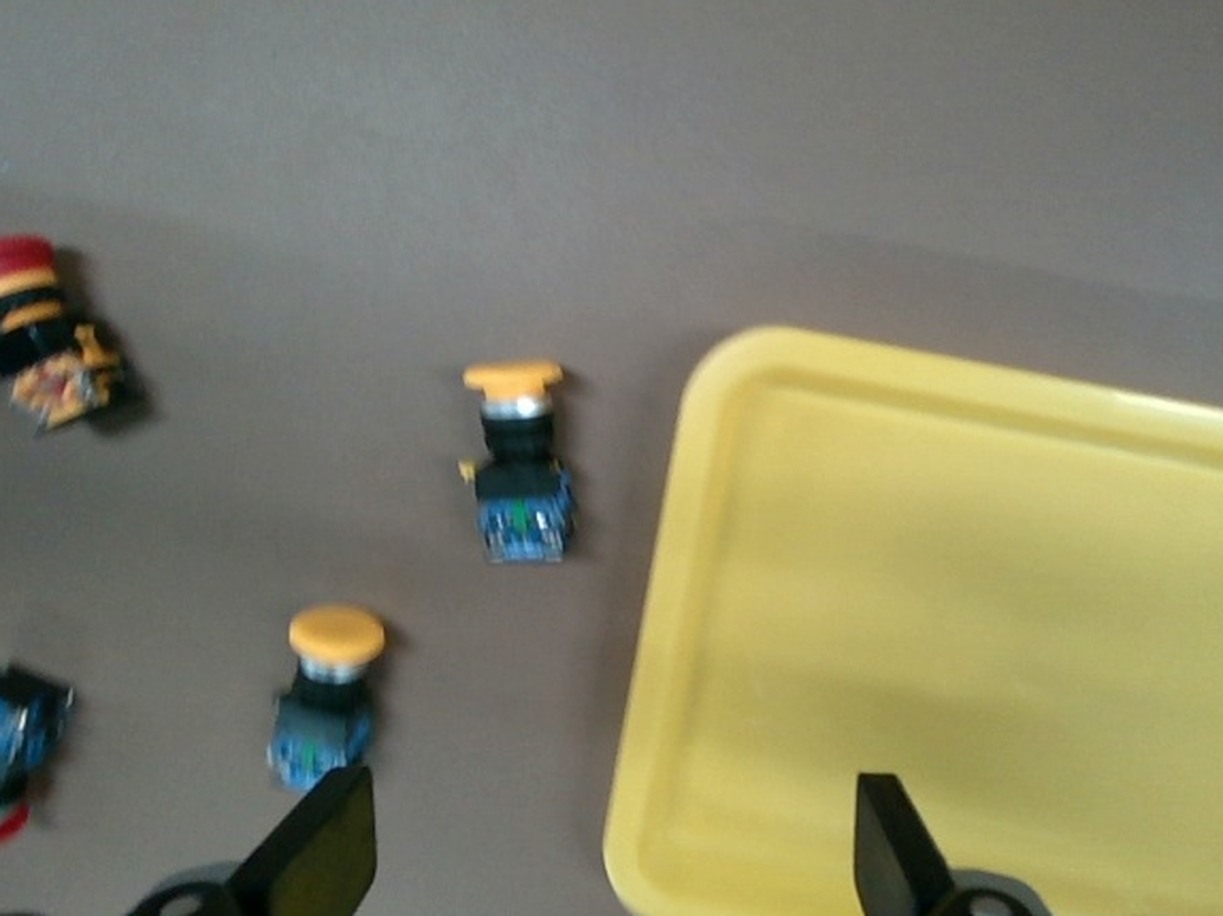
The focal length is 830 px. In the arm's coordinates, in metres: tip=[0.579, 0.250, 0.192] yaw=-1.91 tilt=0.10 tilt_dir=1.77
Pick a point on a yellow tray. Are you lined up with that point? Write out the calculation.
Yellow tray: at (1060, 601)
Where the gripper would land: (684, 571)
Gap right in the picture ~ 0.158 m
Gap up in the picture ~ -0.021 m
Picture right, in the arm's axes = (cos(yaw), sin(yaw)) = (cos(-1.91), sin(-1.91)) = (-0.333, -0.943)
Picture up, in the arm's axes = (-sin(yaw), cos(yaw)) = (0.943, -0.333)
Move = gap right * picture right + gap up * picture up = 0.158 * (-0.333, -0.943) + (-0.021) * (0.943, -0.333) = (-0.072, -0.142) m
Target = tip + move = (0.579, 0.250) + (-0.072, -0.142) = (0.507, 0.108) m
Length of the move = sqrt((-0.072)**2 + (-0.142)**2) = 0.159 m
Lined up (within 0.02 m)? 0.159 >= 0.02, so no
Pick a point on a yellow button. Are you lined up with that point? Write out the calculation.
Yellow button: at (339, 633)
Where the gripper would land: (684, 571)
Gap right in the picture ~ -0.151 m
Gap up in the picture ~ -0.031 m
Picture right, in the arm's axes = (cos(yaw), sin(yaw)) = (cos(-1.91), sin(-1.91)) = (-0.333, -0.943)
Picture up, in the arm's axes = (-sin(yaw), cos(yaw)) = (0.943, -0.333)
Move = gap right * picture right + gap up * picture up = -0.151 * (-0.333, -0.943) + (-0.031) * (0.943, -0.333) = (0.021, 0.153) m
Target = tip + move = (0.579, 0.250) + (0.021, 0.153) = (0.600, 0.403) m
Length of the move = sqrt(0.021**2 + 0.153**2) = 0.154 m
Lined up (within 0.02 m)? 0.154 >= 0.02, so no
